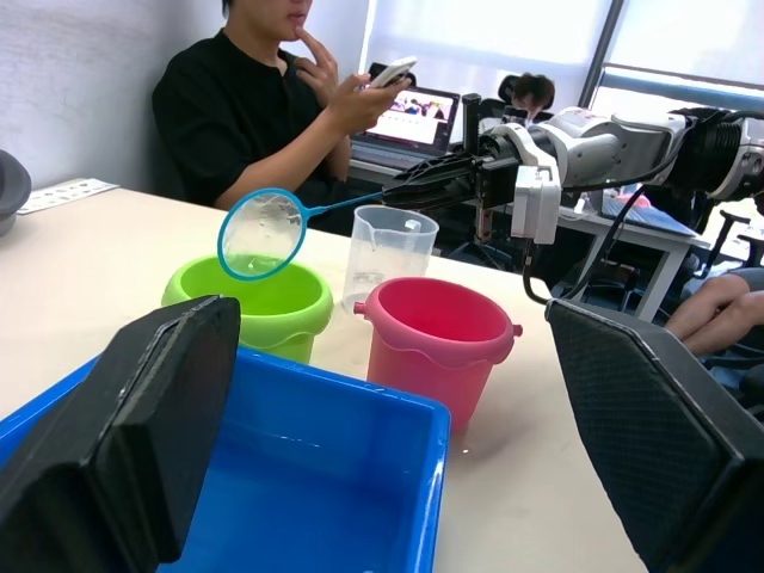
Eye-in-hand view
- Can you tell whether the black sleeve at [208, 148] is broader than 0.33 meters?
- No
